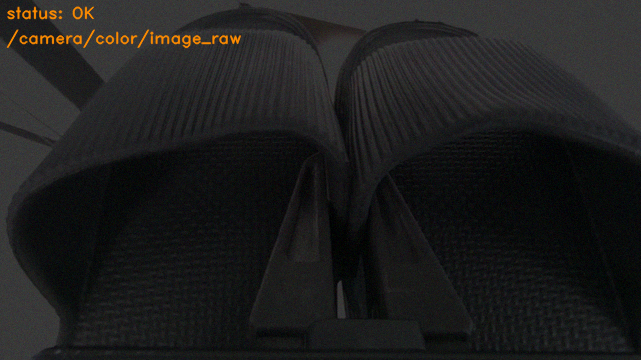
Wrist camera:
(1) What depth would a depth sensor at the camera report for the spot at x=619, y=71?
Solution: Measured from the camera, the spot at x=619, y=71 is 48.9 cm away.
